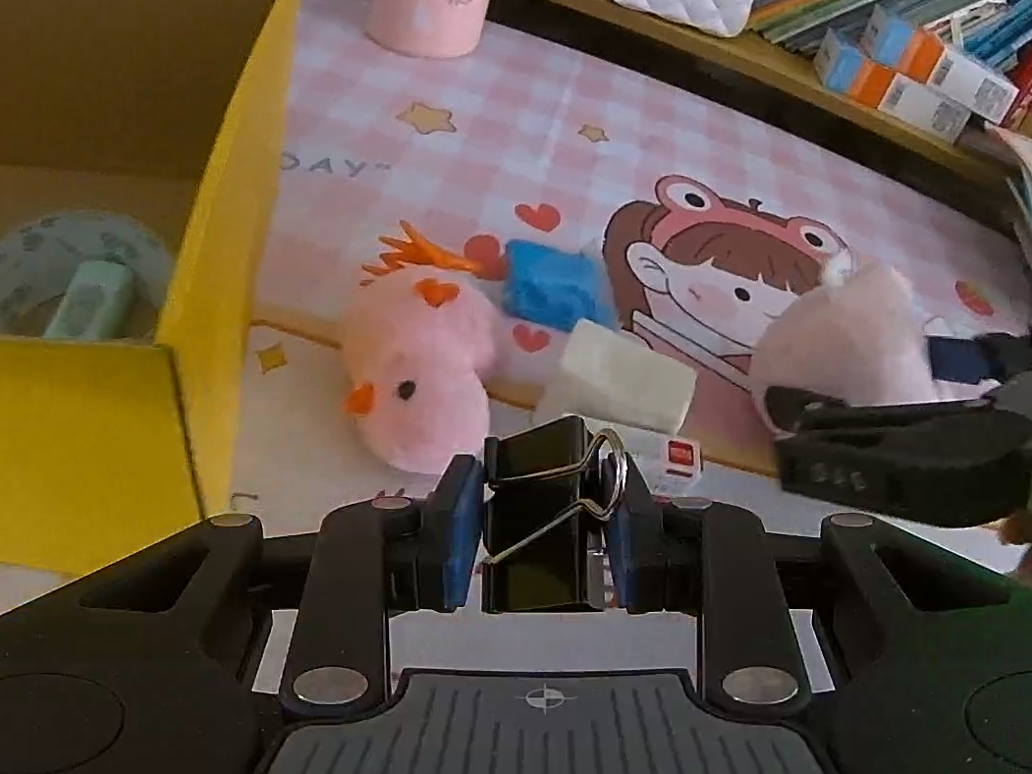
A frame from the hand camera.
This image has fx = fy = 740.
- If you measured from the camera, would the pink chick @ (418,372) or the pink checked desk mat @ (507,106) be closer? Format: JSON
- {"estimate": "pink chick"}
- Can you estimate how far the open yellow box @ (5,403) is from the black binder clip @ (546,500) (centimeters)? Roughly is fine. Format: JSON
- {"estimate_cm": 12}
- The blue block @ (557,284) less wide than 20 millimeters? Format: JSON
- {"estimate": false}
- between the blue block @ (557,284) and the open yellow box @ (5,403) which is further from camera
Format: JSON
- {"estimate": "blue block"}
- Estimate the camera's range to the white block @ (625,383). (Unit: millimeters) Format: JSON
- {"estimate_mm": 267}
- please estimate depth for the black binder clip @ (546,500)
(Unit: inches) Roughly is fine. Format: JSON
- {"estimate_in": 5}
